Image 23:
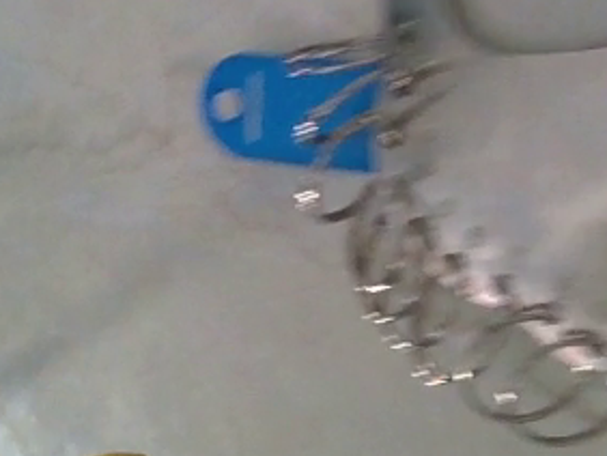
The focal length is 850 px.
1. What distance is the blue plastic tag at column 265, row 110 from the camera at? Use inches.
6.7 inches
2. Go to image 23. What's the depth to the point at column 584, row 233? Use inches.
5.7 inches
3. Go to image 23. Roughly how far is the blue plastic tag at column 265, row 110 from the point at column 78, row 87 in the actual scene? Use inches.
3.0 inches
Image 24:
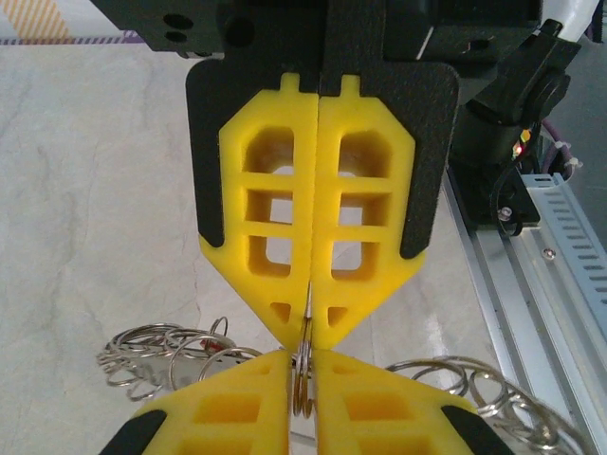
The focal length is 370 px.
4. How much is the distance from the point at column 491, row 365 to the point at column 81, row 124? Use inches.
20.0 inches
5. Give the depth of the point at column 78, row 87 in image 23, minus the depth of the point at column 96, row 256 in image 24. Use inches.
-4.7 inches
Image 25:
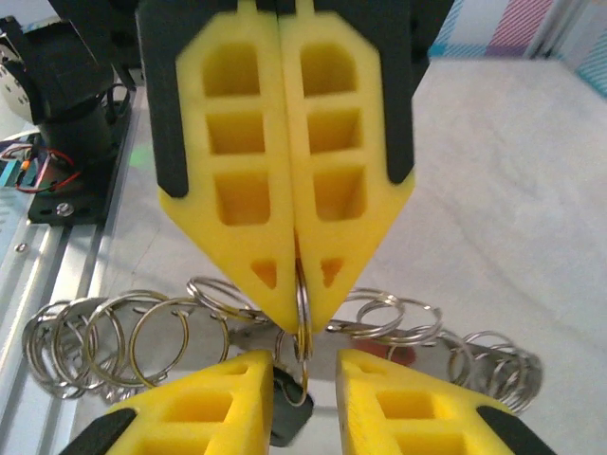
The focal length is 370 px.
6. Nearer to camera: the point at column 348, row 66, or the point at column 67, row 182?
the point at column 348, row 66
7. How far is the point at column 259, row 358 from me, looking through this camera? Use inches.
3.3 inches
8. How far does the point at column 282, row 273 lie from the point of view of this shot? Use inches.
2.9 inches
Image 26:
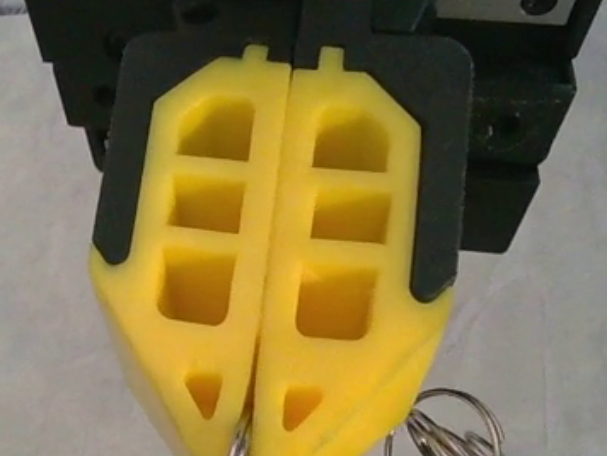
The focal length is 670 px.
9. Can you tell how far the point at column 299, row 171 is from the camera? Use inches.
3.8 inches
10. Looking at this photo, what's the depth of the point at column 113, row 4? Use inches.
4.7 inches
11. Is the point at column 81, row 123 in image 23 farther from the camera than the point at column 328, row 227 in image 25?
yep
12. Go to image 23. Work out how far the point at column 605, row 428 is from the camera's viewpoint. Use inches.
5.9 inches
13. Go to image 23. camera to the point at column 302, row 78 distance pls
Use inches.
6.5 inches
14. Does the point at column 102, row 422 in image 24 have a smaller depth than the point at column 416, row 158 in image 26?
nope
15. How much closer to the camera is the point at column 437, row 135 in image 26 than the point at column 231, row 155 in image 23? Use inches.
3.8 inches
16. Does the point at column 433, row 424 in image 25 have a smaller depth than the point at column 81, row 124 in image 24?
yep
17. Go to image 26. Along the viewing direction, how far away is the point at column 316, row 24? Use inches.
4.1 inches
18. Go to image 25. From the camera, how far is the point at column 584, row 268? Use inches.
14.6 inches
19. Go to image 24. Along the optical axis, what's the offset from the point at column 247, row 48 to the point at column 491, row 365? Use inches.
8.2 inches
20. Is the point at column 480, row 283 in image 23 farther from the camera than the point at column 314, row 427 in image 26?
yep
